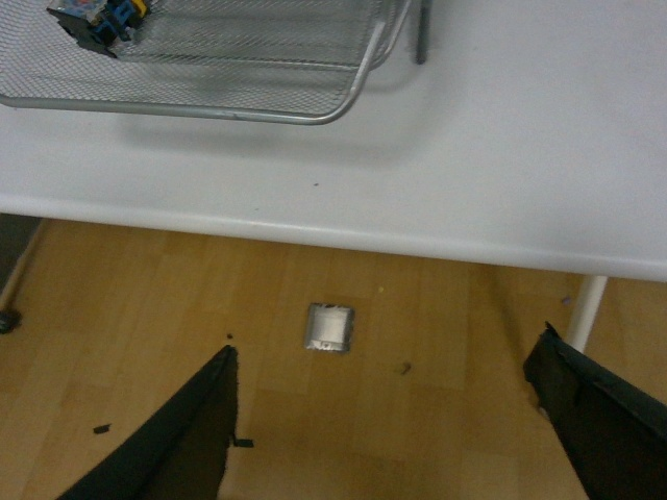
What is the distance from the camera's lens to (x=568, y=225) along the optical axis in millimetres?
290

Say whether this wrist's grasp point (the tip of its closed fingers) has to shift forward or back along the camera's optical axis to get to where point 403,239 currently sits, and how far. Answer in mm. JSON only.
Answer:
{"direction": "forward", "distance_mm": 201}

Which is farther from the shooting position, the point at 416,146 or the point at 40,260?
the point at 40,260

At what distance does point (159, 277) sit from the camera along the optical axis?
107.2cm

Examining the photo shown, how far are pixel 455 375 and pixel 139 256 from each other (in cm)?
85.2

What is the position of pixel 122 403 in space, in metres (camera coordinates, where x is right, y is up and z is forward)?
(-0.497, -0.350, 0.968)

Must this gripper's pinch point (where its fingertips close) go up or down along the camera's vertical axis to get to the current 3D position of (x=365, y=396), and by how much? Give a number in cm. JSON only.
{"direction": "down", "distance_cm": 29.3}

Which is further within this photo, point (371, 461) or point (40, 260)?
point (40, 260)

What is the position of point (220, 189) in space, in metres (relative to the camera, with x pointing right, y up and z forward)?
(-0.093, 0.054, 0.339)

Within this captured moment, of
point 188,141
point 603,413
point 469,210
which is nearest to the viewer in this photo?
point 603,413

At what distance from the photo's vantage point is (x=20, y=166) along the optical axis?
0.372 metres

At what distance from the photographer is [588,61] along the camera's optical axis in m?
0.349

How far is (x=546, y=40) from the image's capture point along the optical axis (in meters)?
0.363

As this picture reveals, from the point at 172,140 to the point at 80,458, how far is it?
0.911 meters

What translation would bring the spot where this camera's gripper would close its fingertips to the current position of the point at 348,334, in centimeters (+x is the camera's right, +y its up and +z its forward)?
(2.6, -16.4, 87.0)

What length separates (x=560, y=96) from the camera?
0.337 m

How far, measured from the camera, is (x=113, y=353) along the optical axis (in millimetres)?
1012

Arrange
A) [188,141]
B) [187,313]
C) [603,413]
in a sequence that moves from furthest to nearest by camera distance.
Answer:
[187,313] → [188,141] → [603,413]

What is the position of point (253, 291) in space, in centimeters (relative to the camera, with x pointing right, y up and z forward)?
(-19.8, -8.9, 102.8)

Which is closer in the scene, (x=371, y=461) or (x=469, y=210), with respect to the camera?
(x=469, y=210)

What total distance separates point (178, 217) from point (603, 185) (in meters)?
0.324

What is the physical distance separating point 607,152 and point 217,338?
88.8 centimetres

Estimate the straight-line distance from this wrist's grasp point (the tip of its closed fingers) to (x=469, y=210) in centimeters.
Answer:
22.9

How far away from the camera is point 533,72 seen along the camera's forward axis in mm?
350

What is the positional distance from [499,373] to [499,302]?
16.1 cm

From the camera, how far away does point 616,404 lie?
73mm

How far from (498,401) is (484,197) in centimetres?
73.6
